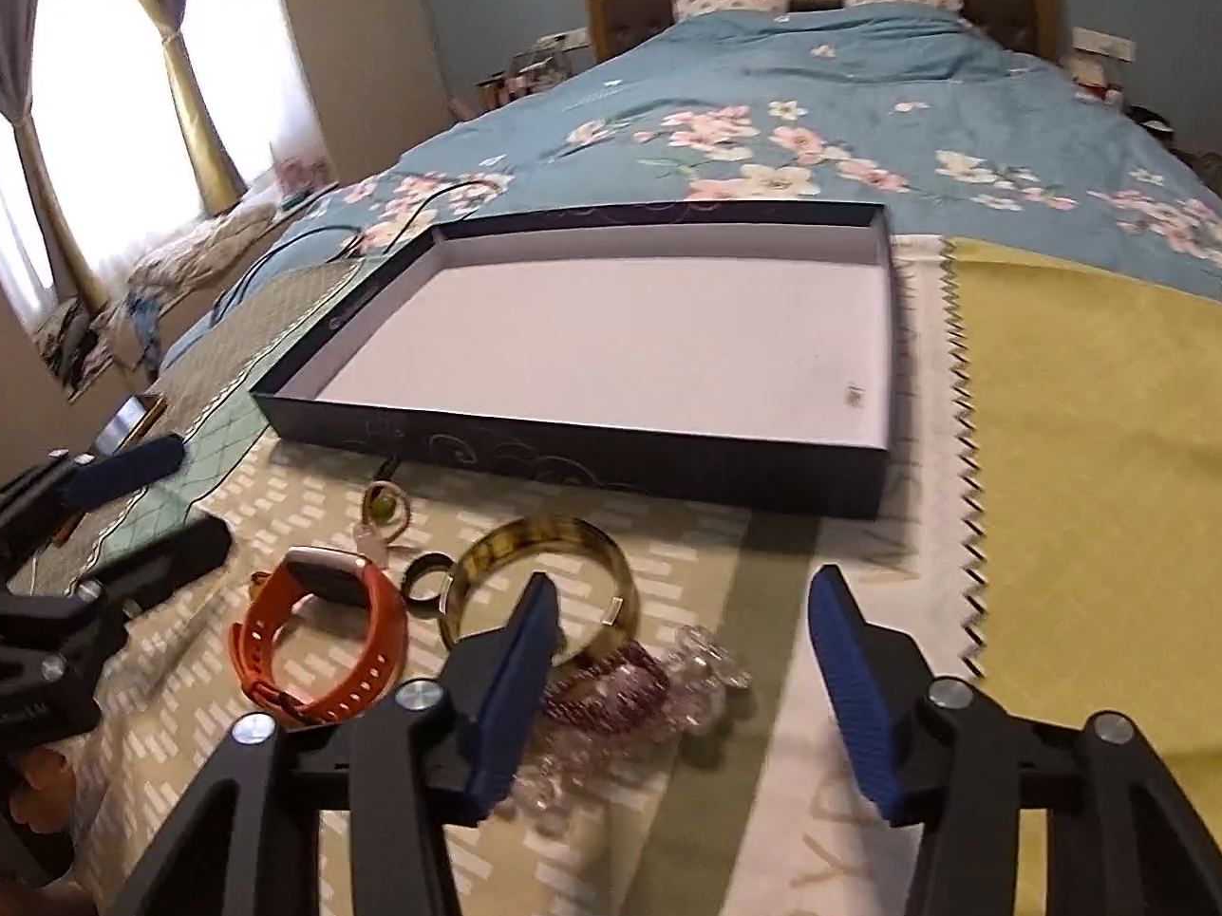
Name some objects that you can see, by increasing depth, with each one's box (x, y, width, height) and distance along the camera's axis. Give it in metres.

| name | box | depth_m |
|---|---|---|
| orange smartwatch | [228, 547, 179, 179] | 0.167 |
| black ring | [401, 552, 54, 62] | 0.190 |
| gold bangle | [440, 514, 200, 172] | 0.191 |
| shallow black box | [253, 200, 645, 318] | 0.253 |

